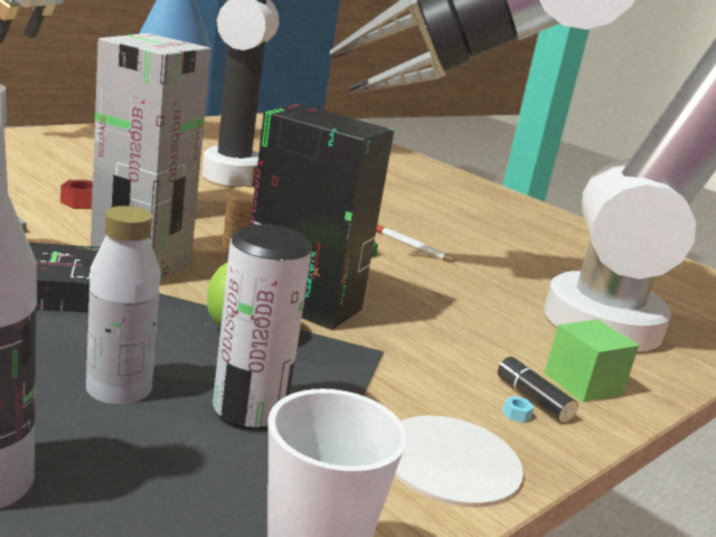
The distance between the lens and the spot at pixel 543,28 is seventy-five centimetres.
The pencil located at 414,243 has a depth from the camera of ninety-five centimetres.
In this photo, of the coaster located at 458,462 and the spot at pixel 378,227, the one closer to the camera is the coaster located at 458,462.
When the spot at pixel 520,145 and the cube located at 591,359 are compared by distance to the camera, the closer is the cube located at 591,359.
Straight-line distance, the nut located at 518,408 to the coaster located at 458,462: nine centimetres.
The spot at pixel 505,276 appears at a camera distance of ninety-two centimetres.
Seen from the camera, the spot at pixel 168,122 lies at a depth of seventy-one centimetres.
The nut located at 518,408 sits sixty-four centimetres from the camera.
